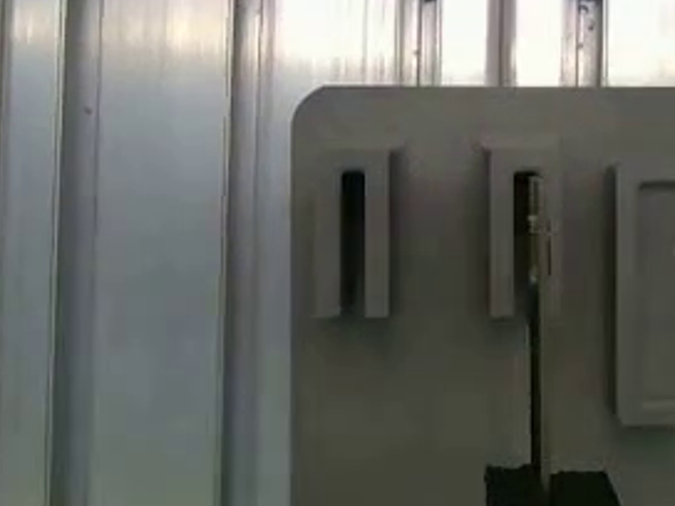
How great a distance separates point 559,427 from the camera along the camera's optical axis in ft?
0.748

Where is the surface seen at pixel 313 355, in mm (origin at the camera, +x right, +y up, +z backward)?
(-5, -23, -234)

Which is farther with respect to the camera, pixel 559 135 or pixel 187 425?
pixel 187 425

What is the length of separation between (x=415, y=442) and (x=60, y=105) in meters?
0.115

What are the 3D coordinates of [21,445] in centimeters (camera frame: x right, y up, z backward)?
(-7.3, -4.4, -25.0)

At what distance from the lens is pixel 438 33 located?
9.12 inches

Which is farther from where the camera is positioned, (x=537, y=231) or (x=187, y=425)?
(x=187, y=425)

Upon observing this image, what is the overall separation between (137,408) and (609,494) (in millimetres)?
129

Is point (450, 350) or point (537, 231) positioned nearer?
point (537, 231)

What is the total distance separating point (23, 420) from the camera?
0.249 m

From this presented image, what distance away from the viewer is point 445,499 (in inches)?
9.18

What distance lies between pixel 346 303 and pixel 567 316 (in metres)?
0.052

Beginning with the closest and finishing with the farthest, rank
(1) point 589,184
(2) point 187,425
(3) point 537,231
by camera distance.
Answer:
(3) point 537,231
(1) point 589,184
(2) point 187,425

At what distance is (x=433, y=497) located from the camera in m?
0.233

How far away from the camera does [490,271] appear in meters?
0.216

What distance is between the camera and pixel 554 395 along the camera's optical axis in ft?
0.746

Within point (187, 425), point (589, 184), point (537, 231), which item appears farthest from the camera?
point (187, 425)

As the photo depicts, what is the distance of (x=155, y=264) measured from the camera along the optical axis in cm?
24.3

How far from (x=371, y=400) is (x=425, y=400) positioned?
13mm

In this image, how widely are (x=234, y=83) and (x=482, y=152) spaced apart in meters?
0.062

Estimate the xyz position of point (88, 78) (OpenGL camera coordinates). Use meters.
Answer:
(-0.059, 0.042, -0.243)

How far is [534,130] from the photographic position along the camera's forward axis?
8.76 inches

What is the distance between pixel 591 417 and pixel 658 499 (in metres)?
0.025
